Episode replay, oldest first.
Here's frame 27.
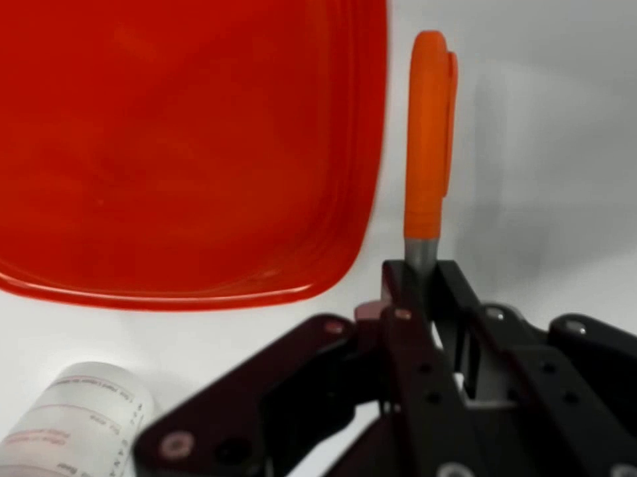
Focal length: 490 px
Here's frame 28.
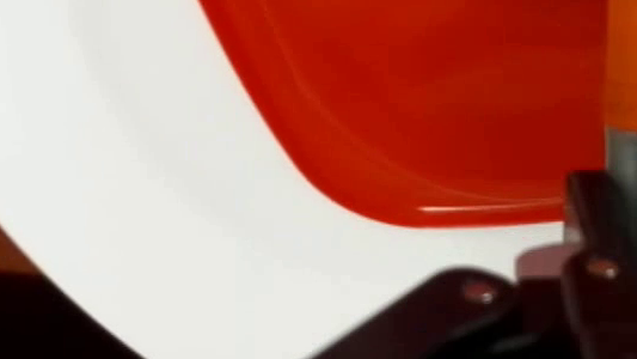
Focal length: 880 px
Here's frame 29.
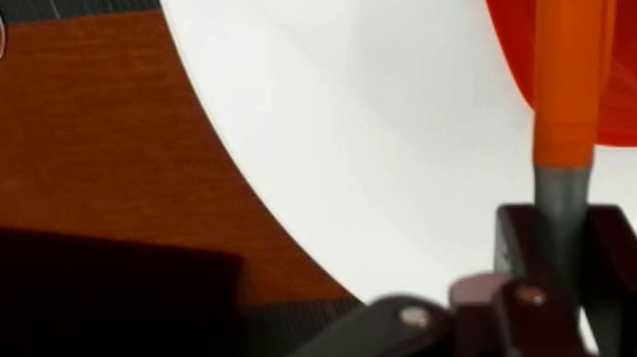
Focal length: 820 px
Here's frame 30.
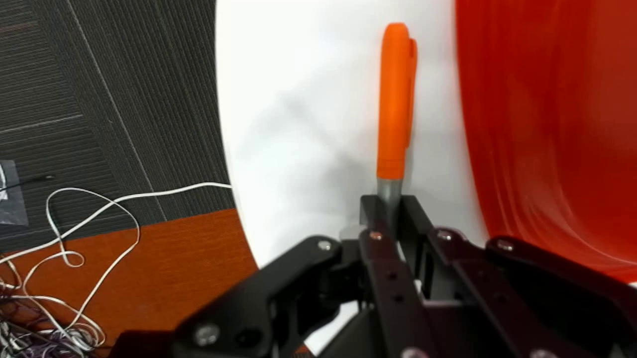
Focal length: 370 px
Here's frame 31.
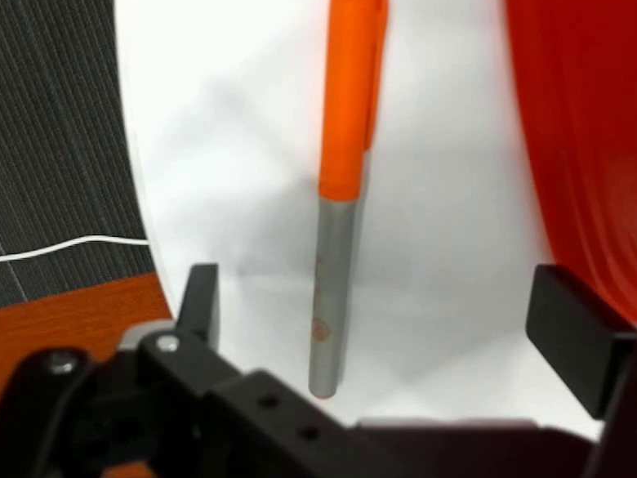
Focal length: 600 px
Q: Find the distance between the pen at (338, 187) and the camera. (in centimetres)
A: 18.4 centimetres
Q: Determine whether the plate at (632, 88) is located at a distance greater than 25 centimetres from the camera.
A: No
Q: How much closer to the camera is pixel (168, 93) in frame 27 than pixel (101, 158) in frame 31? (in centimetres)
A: 69.0 centimetres
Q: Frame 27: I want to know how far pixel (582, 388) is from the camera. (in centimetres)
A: 9.0 centimetres
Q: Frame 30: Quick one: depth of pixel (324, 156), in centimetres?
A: 18.5 centimetres
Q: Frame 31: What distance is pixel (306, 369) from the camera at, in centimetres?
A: 22.1 centimetres
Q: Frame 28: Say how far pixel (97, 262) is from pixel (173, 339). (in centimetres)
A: 5.1 centimetres
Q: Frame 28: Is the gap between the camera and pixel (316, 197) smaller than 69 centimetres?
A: Yes
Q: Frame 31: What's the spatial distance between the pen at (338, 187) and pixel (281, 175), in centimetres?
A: 1.8 centimetres
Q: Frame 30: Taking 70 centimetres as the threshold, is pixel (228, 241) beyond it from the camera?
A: Yes
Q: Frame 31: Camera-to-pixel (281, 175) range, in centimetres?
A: 18.7 centimetres
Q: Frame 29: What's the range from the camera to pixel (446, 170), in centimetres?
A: 36.1 centimetres
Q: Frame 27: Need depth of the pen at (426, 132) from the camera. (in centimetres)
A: 14.7 centimetres
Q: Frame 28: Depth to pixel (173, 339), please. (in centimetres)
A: 41.0 centimetres
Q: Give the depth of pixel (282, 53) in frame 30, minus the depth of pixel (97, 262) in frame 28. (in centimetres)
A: -22.4 centimetres
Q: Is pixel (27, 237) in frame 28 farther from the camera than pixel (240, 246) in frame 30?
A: No
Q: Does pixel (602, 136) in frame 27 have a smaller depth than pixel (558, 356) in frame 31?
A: No
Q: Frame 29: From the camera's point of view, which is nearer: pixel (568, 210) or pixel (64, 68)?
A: Pixel (568, 210)
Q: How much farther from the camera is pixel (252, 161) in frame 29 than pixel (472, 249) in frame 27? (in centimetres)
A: 9.5 centimetres
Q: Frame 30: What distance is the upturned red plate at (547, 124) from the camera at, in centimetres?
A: 16.9 centimetres
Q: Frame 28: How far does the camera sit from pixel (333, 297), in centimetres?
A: 37.9 centimetres
